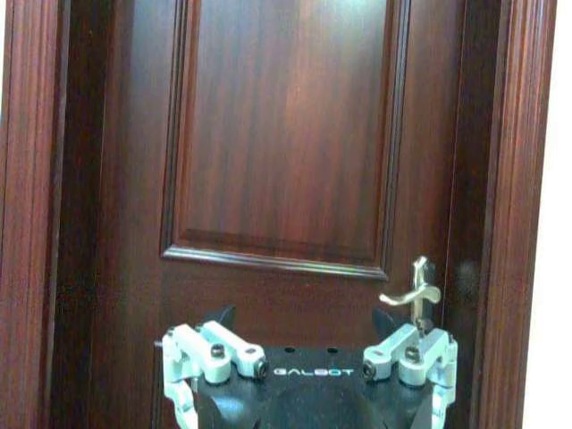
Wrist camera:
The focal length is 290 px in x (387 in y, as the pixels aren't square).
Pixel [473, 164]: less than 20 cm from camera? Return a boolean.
false
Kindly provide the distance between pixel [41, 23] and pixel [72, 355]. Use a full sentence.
Measured in 3D, the distance from pixel [41, 23] to pixel [72, 355] is 39.0 cm.
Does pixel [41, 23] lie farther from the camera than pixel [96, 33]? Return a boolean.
false
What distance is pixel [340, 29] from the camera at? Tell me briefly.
The camera sees pixel [340, 29] at a depth of 55.2 cm.
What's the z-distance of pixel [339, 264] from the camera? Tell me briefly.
The camera sees pixel [339, 264] at a depth of 55.7 cm.
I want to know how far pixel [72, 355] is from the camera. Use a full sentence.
The estimated depth of pixel [72, 355] from the camera is 47.8 cm.
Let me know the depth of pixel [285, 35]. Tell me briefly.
The range from the camera to pixel [285, 35] is 54.6 cm.
